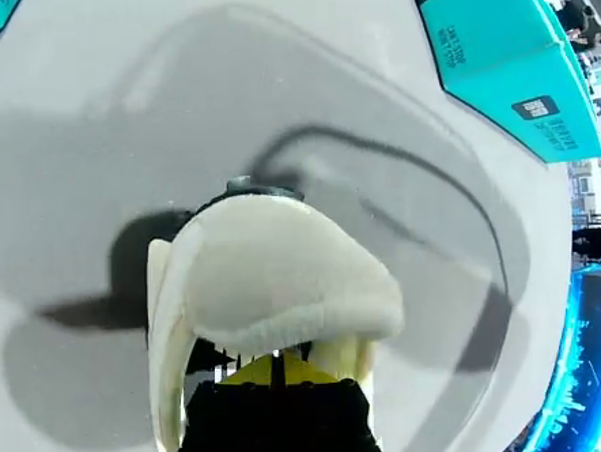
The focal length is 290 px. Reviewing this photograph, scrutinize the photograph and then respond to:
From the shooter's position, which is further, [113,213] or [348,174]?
[348,174]

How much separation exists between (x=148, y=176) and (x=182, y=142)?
1.08 inches

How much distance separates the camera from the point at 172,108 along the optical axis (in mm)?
147

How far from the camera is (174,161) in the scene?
14.8 centimetres

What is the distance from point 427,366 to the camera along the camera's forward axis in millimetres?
228

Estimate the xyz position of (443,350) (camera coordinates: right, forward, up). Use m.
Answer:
(0.143, 0.238, -0.117)

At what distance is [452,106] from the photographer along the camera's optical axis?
25.4 centimetres

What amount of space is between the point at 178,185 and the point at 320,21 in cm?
17.4

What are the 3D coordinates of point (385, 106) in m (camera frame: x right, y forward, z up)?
(0.069, 0.212, 0.096)

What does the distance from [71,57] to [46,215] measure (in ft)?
0.34

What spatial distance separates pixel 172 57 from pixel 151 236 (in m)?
0.11

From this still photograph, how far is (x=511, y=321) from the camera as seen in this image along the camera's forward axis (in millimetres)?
309

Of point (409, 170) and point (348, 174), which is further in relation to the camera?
point (409, 170)

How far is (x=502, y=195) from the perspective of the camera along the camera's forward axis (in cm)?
29.2

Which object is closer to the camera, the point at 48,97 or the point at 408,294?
the point at 48,97

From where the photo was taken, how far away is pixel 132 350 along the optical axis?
5.20 inches

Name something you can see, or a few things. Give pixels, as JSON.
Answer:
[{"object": "padded heel collar", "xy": [272, 277]}]

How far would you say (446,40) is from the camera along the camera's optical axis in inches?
8.89
